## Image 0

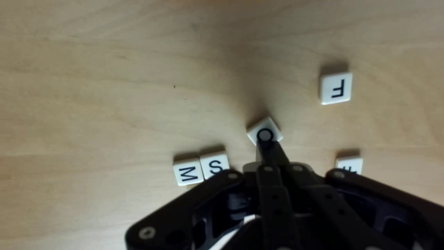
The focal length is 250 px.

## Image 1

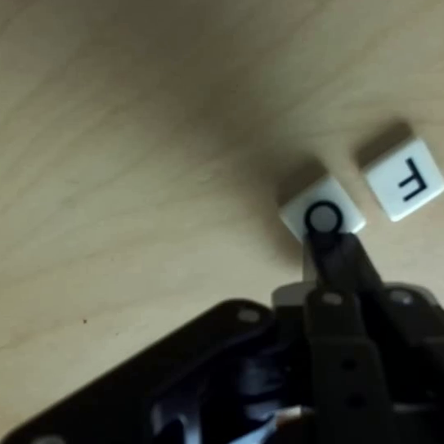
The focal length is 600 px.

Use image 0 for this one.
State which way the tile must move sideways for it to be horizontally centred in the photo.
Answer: left
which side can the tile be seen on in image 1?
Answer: right
